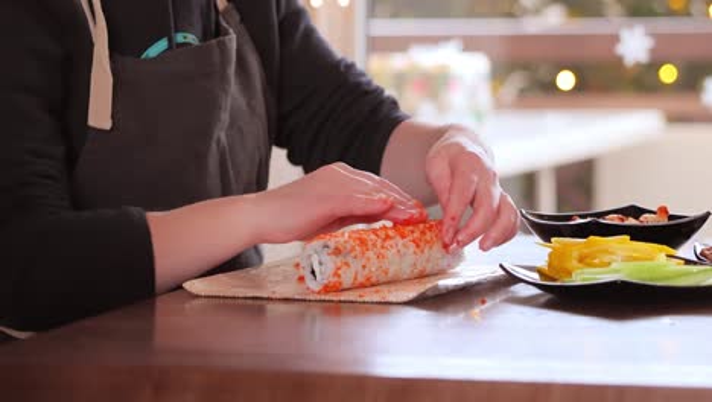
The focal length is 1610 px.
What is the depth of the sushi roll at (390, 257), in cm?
152.7
